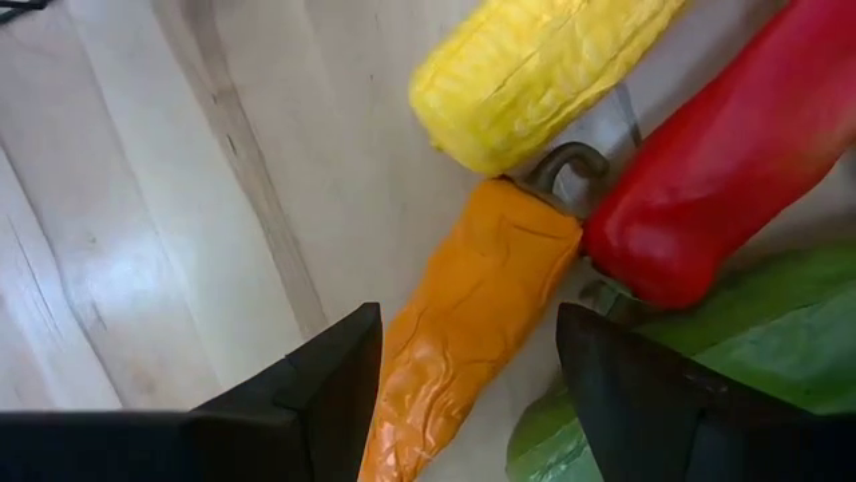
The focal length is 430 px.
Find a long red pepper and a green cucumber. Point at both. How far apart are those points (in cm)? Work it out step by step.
Long red pepper: at (724, 153), depth: about 9.7 cm
Green cucumber: at (783, 346), depth: about 10.2 cm
Difference in the image plane: about 4.8 cm
Depth difference = 10.2 - 9.7 = 0.5 cm
Total distance = sqrt(difference in the image plane^2 + depth difference^2) = sqrt(4.8^2 + 0.5^2) = 4.8 cm
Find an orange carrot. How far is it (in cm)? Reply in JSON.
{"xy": [460, 315], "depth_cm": 11.9}
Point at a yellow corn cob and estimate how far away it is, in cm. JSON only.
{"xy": [537, 67], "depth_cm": 9.9}
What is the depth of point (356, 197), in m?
0.149
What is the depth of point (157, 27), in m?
0.152
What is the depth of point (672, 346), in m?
0.114
